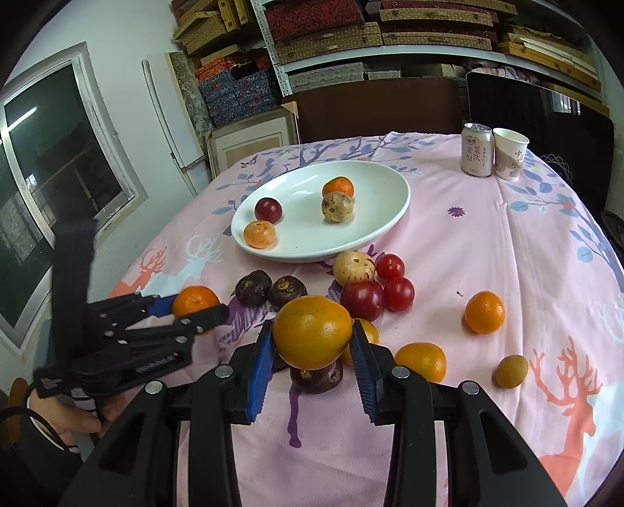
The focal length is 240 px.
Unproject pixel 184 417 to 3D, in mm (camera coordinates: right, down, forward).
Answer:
(-43, 50, 59)

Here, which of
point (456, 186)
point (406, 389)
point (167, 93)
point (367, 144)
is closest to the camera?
point (406, 389)

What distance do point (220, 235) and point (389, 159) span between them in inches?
14.02

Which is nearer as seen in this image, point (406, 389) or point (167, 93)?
point (406, 389)

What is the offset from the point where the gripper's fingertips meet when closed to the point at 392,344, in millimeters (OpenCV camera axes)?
(66, 30, 59)

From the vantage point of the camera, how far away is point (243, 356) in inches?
3.46

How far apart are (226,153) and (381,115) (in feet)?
3.044

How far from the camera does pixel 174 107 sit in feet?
3.448

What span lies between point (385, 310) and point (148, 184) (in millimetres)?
1410

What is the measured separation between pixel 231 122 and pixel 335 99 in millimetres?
731

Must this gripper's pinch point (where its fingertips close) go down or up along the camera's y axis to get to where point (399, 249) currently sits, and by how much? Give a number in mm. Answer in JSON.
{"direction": "up", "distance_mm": 55}

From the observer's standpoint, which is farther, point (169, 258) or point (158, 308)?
point (169, 258)

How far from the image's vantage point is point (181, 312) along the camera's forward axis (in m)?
0.185

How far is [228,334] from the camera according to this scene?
0.778 feet

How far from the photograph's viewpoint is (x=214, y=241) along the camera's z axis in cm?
37.6

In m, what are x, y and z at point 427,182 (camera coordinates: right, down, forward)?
(0.191, -0.141, 0.355)

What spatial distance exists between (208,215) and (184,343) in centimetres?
37.3

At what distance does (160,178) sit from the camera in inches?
44.53

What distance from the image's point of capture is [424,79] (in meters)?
0.754

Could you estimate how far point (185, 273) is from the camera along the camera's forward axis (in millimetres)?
328

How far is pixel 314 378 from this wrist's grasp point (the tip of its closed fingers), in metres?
0.060

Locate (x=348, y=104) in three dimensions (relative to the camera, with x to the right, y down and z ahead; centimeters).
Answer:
(17.0, -78.6, 97.0)

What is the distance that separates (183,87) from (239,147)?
2.052 ft

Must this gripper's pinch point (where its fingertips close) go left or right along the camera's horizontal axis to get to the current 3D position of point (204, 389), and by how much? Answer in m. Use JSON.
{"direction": "left", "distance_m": 0.036}

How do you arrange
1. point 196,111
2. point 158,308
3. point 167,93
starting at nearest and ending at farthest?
point 158,308, point 167,93, point 196,111

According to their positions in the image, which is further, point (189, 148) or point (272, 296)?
point (189, 148)

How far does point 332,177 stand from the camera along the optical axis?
1.336ft
